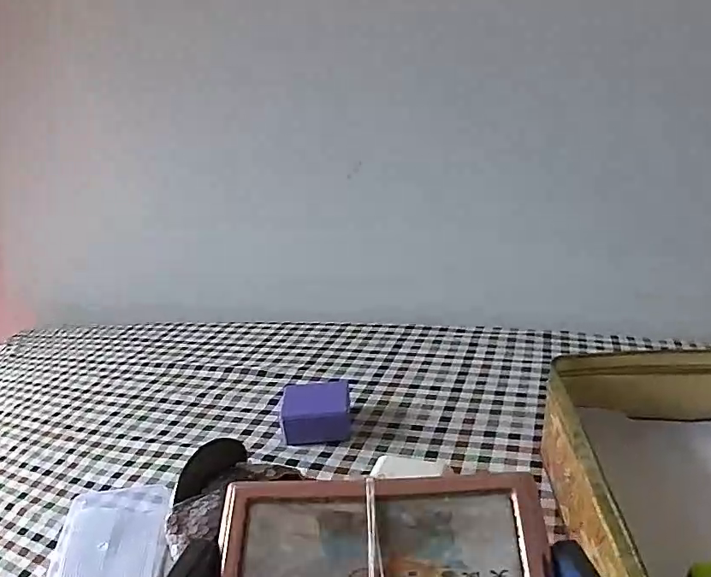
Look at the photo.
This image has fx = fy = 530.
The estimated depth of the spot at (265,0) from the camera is 425 millimetres.
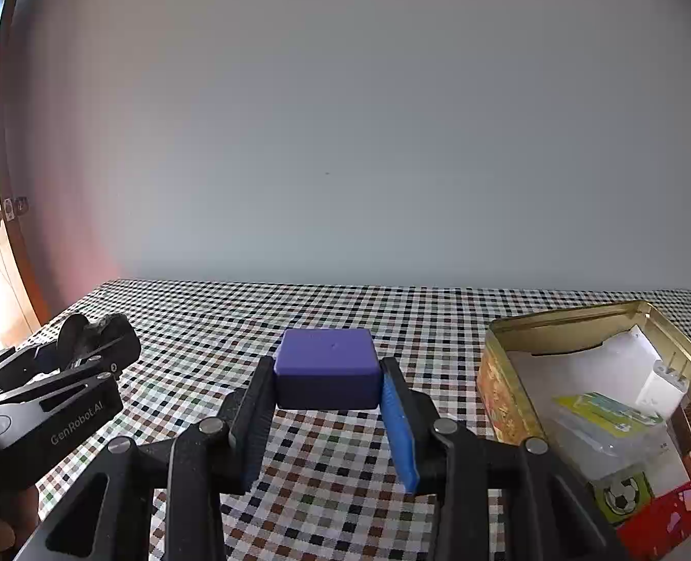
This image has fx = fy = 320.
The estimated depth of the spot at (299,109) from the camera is 333 millimetres.
